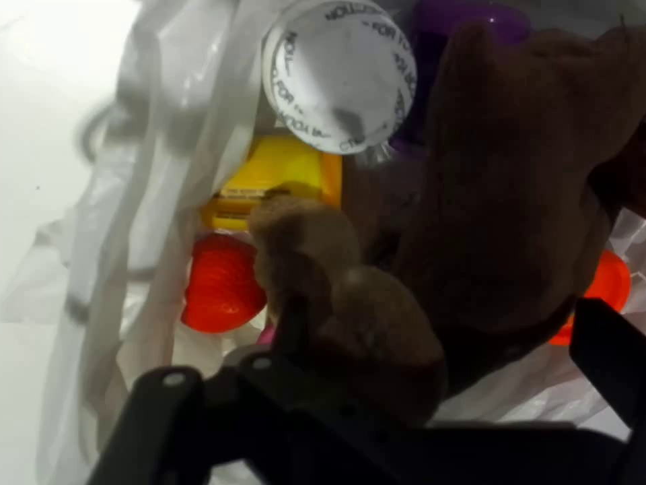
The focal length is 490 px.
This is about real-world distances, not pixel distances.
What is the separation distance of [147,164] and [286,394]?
0.073 metres

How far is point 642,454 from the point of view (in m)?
0.075

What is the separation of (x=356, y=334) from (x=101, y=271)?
69 millimetres

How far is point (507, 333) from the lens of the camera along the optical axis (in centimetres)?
14.1

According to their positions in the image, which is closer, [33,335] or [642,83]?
[642,83]

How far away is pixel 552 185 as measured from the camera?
13.3cm

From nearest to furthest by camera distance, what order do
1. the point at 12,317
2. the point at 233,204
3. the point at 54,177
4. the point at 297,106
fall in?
the point at 297,106 < the point at 233,204 < the point at 54,177 < the point at 12,317

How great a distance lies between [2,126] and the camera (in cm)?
20.7

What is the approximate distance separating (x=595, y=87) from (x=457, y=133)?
0.041m

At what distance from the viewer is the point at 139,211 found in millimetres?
138

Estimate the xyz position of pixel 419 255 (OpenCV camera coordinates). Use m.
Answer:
(0.029, 0.004, 0.148)

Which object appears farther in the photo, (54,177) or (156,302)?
(54,177)

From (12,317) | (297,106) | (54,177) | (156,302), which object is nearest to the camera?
(297,106)

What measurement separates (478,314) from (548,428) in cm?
5.0

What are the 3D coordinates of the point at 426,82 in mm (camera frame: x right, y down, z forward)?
(39, -60, 184)

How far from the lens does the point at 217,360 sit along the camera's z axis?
0.803 ft

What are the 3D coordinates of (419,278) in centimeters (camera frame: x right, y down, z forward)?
(2.9, 1.1, 14.8)

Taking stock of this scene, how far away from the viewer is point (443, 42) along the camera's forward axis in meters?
0.180

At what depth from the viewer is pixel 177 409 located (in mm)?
99

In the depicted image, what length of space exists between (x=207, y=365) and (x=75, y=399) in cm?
11.0

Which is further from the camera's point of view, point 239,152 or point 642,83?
point 239,152

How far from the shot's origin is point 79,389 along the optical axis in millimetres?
136
